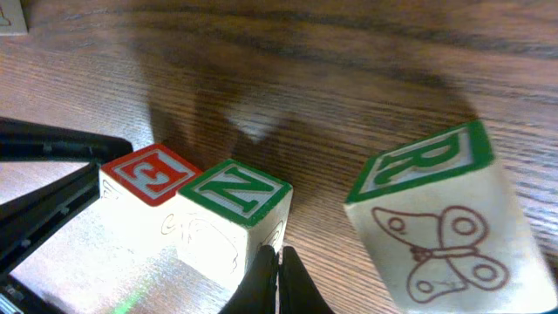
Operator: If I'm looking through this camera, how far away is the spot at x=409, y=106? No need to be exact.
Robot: 3 in.
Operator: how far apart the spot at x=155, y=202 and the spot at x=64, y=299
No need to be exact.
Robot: 12 in.
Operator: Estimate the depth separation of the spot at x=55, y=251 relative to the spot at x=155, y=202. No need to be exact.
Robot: 6 in.
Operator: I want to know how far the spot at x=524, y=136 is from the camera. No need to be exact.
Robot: 3 in.
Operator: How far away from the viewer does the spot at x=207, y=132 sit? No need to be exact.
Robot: 5 in.
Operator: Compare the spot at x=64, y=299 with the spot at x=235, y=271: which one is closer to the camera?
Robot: The spot at x=235, y=271.
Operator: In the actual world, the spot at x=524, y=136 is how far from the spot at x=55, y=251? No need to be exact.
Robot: 13 in.
